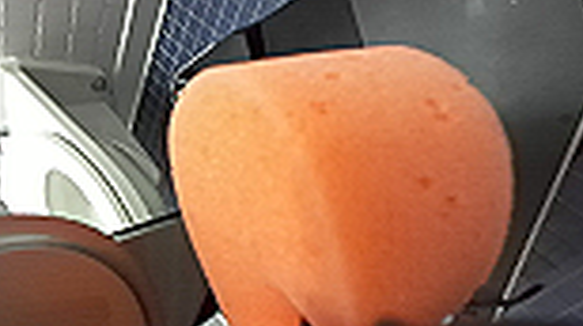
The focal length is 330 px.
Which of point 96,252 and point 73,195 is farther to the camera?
point 73,195

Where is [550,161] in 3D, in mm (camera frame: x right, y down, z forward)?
(272, -2, 352)

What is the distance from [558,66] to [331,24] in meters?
0.298

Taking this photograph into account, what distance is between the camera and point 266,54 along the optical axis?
1.923 ft

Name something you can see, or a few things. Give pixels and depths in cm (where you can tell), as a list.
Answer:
- orange sponge (342, 195)
- toilet (32, 119): 79.6 cm

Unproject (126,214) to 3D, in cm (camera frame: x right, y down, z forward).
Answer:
(-35.4, 11.0, 69.9)

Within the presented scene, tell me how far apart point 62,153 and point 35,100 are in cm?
17.4

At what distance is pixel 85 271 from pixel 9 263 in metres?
0.027

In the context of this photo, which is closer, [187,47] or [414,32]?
[414,32]

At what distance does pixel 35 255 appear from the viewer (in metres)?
0.125

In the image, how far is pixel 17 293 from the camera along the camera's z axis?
0.389 ft

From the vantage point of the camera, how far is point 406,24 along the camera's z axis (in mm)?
422

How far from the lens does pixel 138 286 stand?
0.156 m

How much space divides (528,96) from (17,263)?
0.444 metres

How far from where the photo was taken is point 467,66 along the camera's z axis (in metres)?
0.394

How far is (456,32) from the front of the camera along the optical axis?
39.4 cm

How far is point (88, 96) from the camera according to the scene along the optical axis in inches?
40.06

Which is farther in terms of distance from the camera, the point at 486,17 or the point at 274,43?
the point at 274,43
